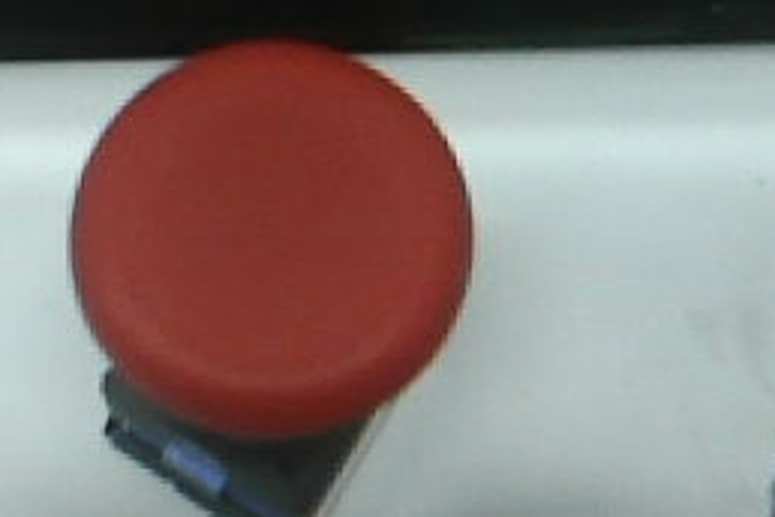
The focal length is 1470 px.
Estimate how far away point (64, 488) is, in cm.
20.1
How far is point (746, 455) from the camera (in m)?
0.204
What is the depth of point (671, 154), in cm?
22.3
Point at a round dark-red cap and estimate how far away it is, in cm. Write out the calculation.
Location: (271, 205)
Edge pixels: (73, 240), (470, 240)
Apparent span = 470 - 73 = 397 px
Actual span ≈ 3.7 cm
Distance from the camera = focal length × actual span / apparent span = 1470 × 3.7 / 397 = 13.7 cm
